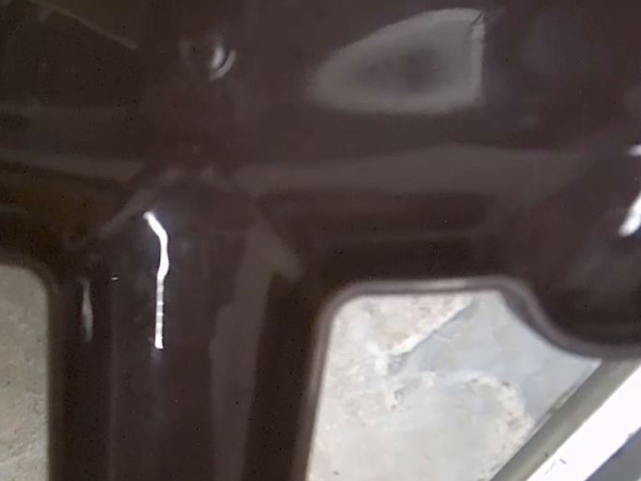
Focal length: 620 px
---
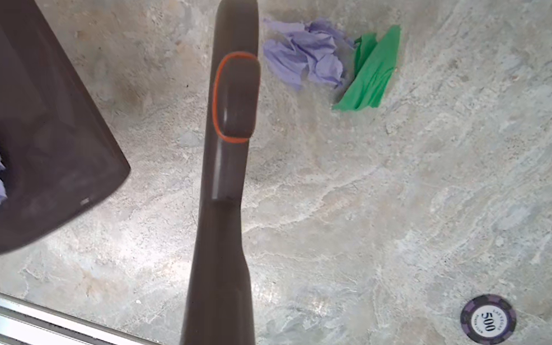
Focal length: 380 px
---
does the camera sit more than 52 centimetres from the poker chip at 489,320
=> no
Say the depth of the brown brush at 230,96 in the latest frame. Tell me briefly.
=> About 12.4 centimetres.
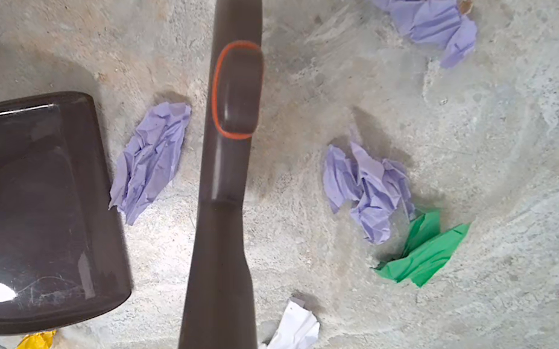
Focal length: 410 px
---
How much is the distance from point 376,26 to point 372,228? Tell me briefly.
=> Best guess: 12.5 centimetres.
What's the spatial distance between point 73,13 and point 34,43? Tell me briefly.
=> Roughly 3.7 centimetres in a straight line.
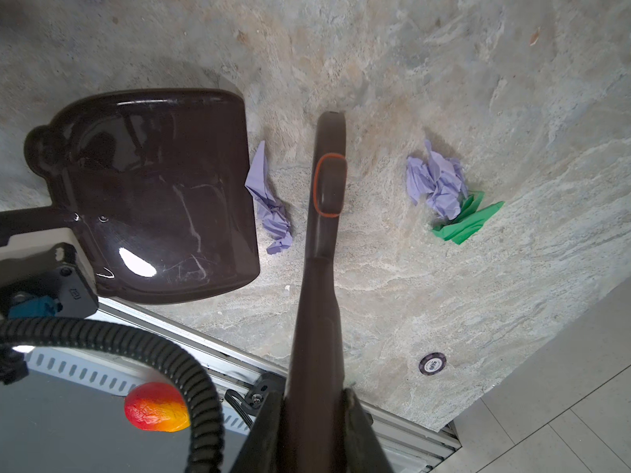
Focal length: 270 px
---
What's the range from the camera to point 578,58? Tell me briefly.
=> Around 25.5 centimetres.
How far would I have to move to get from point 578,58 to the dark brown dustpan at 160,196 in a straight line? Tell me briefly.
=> Roughly 37.6 centimetres.
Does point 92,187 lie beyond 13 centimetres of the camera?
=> yes
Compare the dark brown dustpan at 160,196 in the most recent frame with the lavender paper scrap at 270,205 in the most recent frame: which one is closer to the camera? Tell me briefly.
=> Pretty sure it's the dark brown dustpan.
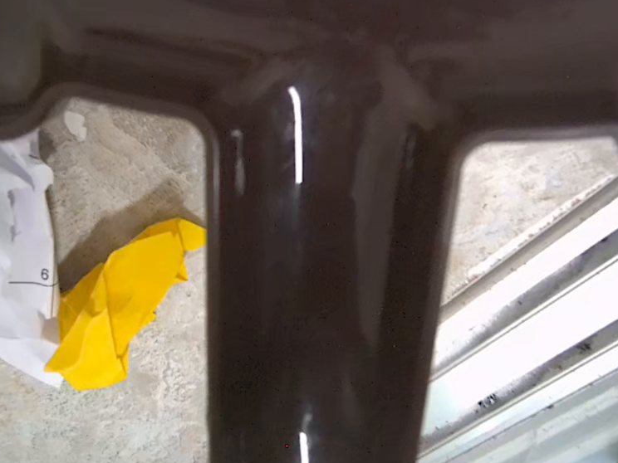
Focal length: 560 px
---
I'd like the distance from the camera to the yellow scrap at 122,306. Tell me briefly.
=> The yellow scrap at 122,306 sits about 17.4 centimetres away.
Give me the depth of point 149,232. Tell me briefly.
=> I'd estimate 17.6 centimetres.
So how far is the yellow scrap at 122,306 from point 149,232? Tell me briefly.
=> Approximately 2.3 centimetres.
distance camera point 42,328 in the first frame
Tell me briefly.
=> Roughly 11.2 centimetres.
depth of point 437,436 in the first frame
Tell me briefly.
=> Roughly 13.0 centimetres.
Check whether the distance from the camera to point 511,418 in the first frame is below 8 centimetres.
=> no
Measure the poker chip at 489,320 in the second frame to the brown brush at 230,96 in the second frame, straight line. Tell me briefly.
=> My estimate is 32.0 centimetres.
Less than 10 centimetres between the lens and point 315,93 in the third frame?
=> no
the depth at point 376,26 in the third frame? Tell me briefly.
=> The depth is 28.3 centimetres.
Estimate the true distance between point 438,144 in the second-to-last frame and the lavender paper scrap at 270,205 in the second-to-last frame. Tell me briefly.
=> About 16.9 centimetres.
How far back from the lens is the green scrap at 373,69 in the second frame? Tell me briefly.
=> I'd estimate 30.8 centimetres.
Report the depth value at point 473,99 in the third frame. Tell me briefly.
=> The camera is 29.6 centimetres from point 473,99 in the third frame.
